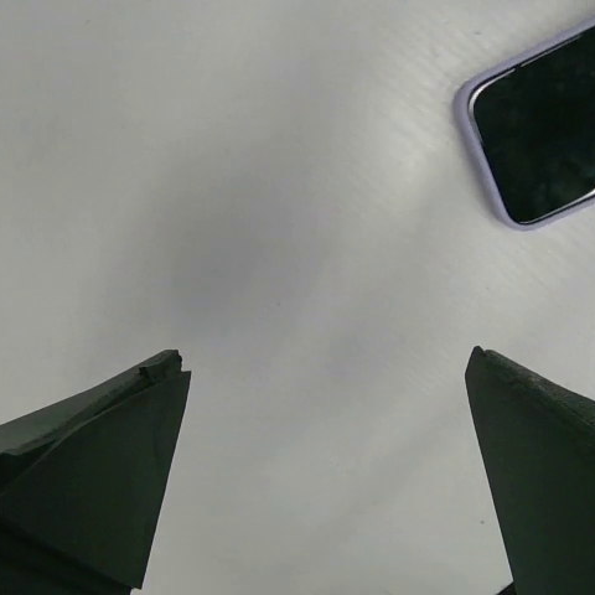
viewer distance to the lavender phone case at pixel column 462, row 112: 9 inches.
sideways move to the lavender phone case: Right by 2 inches.
